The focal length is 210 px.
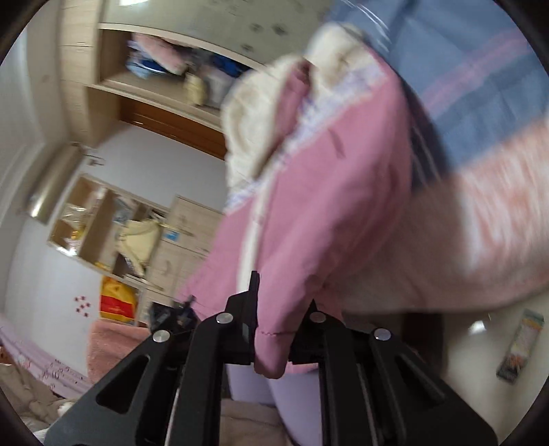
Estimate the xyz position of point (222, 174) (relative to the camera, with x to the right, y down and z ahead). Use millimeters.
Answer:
(-582, -600, 2460)

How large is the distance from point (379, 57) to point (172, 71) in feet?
4.69

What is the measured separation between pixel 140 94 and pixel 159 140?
39.57 inches

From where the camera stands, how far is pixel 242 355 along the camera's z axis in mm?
66

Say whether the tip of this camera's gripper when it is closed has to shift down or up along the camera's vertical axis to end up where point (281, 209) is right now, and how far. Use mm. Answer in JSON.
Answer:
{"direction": "up", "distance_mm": 58}

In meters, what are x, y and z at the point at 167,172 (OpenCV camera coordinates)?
(-1.141, -0.574, 2.082)

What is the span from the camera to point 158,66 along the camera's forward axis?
3.630ft

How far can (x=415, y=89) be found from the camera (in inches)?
6.34

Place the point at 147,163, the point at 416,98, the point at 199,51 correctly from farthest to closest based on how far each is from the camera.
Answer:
the point at 147,163, the point at 199,51, the point at 416,98

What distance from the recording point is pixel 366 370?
0.209 ft

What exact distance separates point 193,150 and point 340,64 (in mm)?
2443

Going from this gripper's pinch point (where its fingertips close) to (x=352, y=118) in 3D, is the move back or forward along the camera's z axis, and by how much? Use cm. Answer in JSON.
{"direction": "forward", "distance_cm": 8.2}

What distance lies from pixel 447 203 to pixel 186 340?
19.3 centimetres

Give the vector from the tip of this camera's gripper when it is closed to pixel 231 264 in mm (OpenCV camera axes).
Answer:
(-90, 51, 328)

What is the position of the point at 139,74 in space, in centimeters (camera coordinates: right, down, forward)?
(-104.5, -119.6, 111.7)

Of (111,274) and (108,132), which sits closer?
(111,274)

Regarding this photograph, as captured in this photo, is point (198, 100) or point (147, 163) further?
point (147, 163)

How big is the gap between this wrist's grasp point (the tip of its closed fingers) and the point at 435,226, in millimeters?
134

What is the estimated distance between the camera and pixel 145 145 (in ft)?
6.68

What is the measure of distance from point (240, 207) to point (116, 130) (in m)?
2.50

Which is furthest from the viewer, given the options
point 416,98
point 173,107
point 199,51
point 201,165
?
point 201,165

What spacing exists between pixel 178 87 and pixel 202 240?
4.224 ft

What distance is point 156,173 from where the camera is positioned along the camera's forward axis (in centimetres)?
201.1

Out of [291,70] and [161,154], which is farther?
[161,154]

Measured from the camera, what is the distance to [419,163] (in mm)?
157

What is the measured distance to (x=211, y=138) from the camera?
222.5 centimetres

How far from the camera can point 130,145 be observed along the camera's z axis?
75.82 inches
